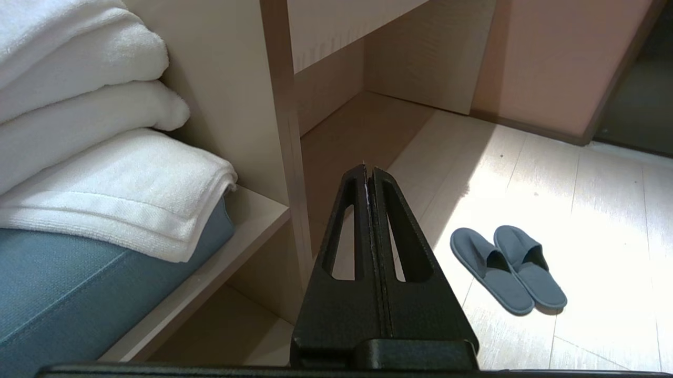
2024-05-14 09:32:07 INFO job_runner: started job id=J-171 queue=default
Which object has the greater depth, the upright divider at (286, 158) or pixel (657, 52)? Return JSON.
=> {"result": "pixel (657, 52)"}
distance camera pixel (118, 210)
Give it in m. Return JSON.
=> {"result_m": 0.309}
What's the distance from my viewpoint to pixel (518, 46) in m? Return JSON.
=> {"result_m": 1.265}
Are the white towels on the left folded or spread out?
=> Folded and stacked
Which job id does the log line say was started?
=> J-171
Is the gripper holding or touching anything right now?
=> No, the black gripper's fingers are closed together and nothing is held between them.
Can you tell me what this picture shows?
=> A black gripper points past a wooden shelf unit with white towels on a blue fabric item, toward a pale wood floor where a pair of dark grey slippers sits in the light.
what is distance of pixel (132, 49) to the camera
Give it in m. Return JSON.
=> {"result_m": 0.370}
